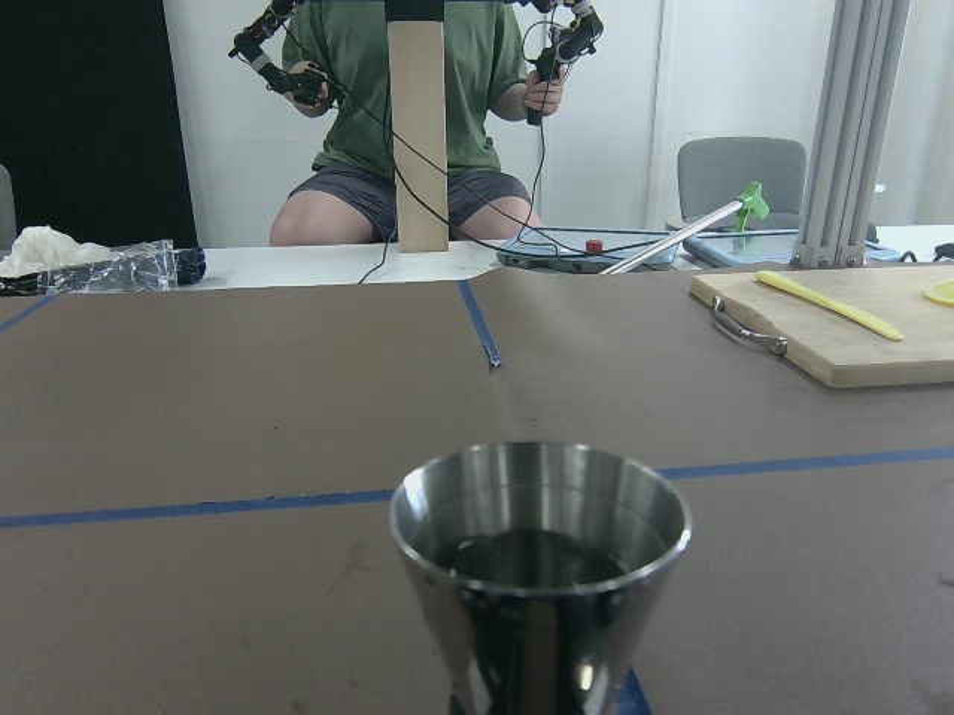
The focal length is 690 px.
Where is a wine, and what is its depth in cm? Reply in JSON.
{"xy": [535, 557], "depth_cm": 20.9}
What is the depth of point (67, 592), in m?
0.28
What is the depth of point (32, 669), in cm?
24.1
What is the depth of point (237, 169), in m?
2.40
